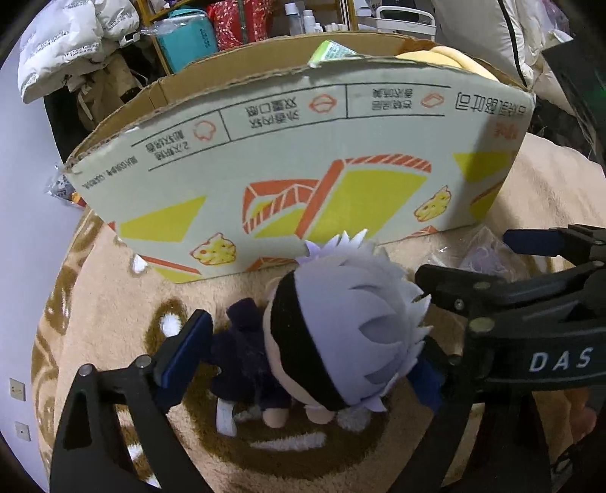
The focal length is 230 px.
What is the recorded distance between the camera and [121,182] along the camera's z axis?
72 millimetres

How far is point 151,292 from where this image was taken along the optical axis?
0.149 meters

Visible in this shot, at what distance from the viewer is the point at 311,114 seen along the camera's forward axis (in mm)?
67

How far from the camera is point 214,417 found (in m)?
0.102

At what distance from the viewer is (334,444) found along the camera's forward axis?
88 mm

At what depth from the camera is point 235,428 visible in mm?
95

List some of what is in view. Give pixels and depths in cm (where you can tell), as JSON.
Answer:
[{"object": "yellow plush", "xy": [445, 60]}, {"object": "plush doll", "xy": [333, 334], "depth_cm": 7.0}, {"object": "open printed cardboard box", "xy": [303, 152], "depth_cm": 8.0}, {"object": "teal case", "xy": [186, 42]}, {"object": "green packet", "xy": [333, 49], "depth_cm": 10.9}, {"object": "beige rug", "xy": [114, 303], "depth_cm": 14.8}]

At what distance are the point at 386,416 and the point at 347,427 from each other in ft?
0.068

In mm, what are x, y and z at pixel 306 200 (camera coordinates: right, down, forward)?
(3, -21, 101)

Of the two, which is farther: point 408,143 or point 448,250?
point 448,250

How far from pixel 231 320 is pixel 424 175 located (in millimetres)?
116

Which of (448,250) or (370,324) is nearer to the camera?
(370,324)

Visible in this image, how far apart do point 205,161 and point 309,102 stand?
4.2 centimetres

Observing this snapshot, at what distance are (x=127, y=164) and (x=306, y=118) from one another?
0.225 feet

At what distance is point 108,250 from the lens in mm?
185

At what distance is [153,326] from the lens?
0.133 meters

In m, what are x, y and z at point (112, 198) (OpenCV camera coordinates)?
(-0.083, -0.022, 0.077)

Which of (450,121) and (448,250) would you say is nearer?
(450,121)
